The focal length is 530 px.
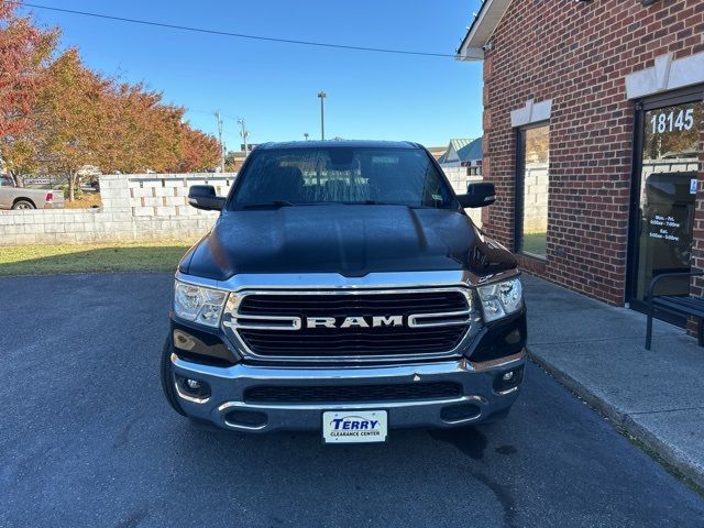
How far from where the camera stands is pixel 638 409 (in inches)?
136

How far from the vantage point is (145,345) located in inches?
205

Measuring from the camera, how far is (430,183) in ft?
13.3

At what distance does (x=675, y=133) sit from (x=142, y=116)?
901 inches

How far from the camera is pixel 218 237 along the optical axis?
9.96 feet

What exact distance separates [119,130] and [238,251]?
20155 mm

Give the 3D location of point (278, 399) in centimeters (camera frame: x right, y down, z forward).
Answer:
(-35, 65, 254)

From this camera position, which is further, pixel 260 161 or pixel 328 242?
pixel 260 161

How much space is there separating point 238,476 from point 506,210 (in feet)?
23.7

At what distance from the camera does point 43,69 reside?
540 inches

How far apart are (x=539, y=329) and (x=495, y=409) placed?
2832 mm

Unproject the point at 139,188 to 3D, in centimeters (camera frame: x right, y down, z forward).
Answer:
(-514, -182, 1273)

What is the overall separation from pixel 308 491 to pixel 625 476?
5.70ft

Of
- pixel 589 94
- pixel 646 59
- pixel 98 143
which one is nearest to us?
pixel 646 59

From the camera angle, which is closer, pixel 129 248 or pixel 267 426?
pixel 267 426

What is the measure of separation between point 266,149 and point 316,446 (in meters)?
2.39

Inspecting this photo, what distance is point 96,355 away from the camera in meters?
4.97

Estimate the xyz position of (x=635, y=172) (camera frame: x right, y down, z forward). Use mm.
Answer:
(3160, -1025, 5875)

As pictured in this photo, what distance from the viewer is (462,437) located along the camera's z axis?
333cm

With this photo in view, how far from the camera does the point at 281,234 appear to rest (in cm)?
294

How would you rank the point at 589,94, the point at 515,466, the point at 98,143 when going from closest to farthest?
the point at 515,466 → the point at 589,94 → the point at 98,143

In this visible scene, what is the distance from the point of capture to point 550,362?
437 centimetres

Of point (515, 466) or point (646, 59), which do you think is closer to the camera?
point (515, 466)
